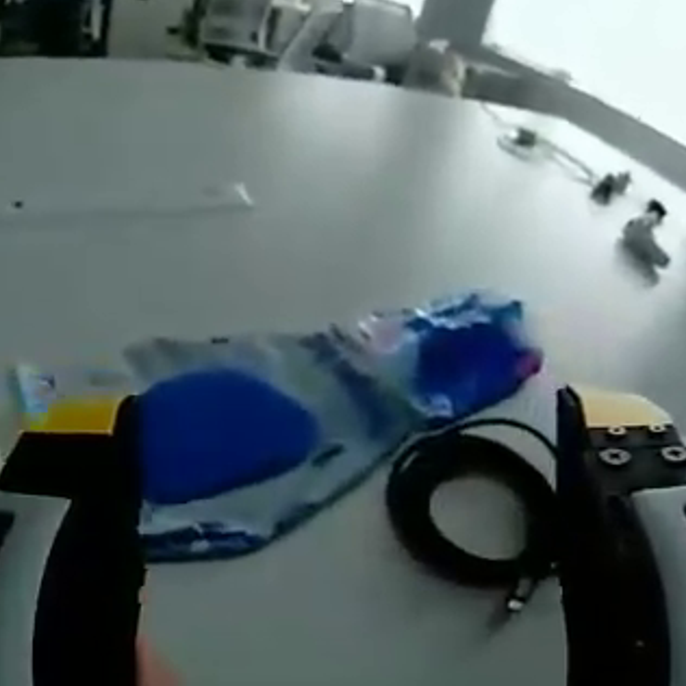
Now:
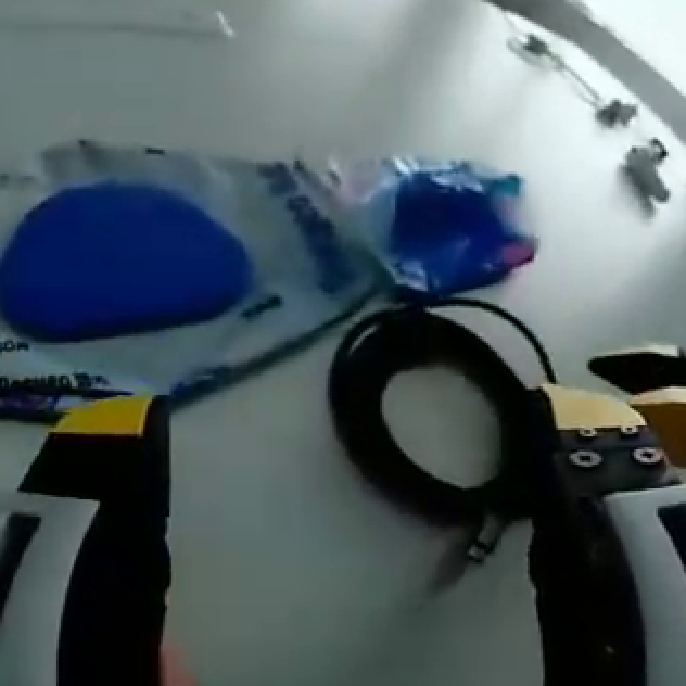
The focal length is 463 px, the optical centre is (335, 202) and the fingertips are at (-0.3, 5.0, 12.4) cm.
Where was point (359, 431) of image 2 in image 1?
[412, 530]
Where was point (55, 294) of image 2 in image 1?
[168, 467]
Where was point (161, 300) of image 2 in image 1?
[251, 461]
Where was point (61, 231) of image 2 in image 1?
[162, 417]
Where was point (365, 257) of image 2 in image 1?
[400, 400]
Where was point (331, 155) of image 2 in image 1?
[358, 315]
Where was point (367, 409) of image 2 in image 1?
[418, 513]
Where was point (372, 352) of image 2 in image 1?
[418, 469]
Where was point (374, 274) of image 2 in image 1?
[409, 414]
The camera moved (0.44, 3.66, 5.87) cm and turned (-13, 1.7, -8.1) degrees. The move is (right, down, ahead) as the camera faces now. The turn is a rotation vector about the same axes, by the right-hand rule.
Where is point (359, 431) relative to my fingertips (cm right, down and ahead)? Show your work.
Match in image 1: (412, 530)
Lens distortion: too large to triangulate
Depth ≈ 16.6 cm
Right of the camera ≈ 0.9 cm
Down from the camera ≈ 9.0 cm
Offset = (right, down, depth) − fingertips = (0.9, 9.0, 16.6) − (-0.3, 5.0, 12.4) = (1.2, 4.0, 4.2) cm
Would the fingertips close on that exact spot? no
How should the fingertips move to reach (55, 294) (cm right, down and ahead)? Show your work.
Match in image 1: (168, 467)
Lens distortion: large, but it mostly cancels out here
With the camera's turn undone = (168, 467) rotated by (13, -1.7, 8.1) degrees = (142, 320)
Disparity in x = 142 − 55 = 87 px
Pixels from centre = 142 − 335 = -193 px
Depth = (focal length × move right − pixels from centre × move ahead) ÷ disparity = (463 × 0.44 − (-193) × 5.87) ÷ 87 = (203.72 − (-1132.91)) ÷ 87 = 1336.63 ÷ 87 = 15.4 cm
Right of the camera ≈ -11.0 cm
Down from the camera ≈ 3.6 cm
Offset = (right, down, depth) − fingertips = (-11.0, 3.6, 15.4) − (-0.3, 5.0, 12.4) = (-10.7, -1.4, 3.0) cm
Would the fingertips close on that exact spot? no
